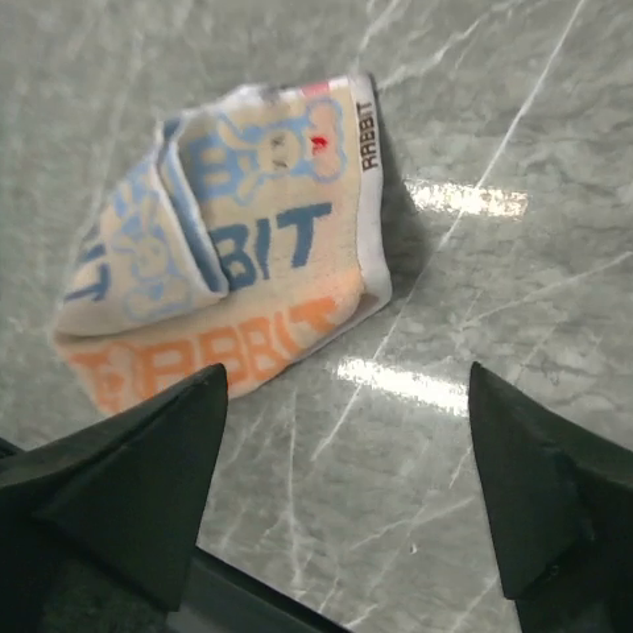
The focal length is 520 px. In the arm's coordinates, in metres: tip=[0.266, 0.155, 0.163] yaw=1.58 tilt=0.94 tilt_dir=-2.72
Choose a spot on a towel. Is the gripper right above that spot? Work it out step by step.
Towel: at (231, 253)
Spot straight below the gripper: (491, 339)
Offset right in the picture ≈ -0.150 m
Offset up in the picture ≈ 0.048 m
Picture right, in the arm's axes = (cos(yaw), sin(yaw)) = (cos(1.58), sin(1.58)) = (-0.009, 1.000)
Picture up, in the arm's axes = (-sin(yaw), cos(yaw)) = (-1.000, -0.009)
Move = offset right · picture right + offset up · picture up = -0.150 · (-0.009, 1.000) + 0.048 · (-1.000, -0.009) = (-0.047, -0.150) m
Goal = tip + move = (0.266, 0.155) + (-0.047, -0.150) = (0.219, 0.005) m
Length of the move = √((-0.047)² + (-0.150)²) = 0.157 m
Lined up (within 0.02 m)? 0.157 ≥ 0.02, so no
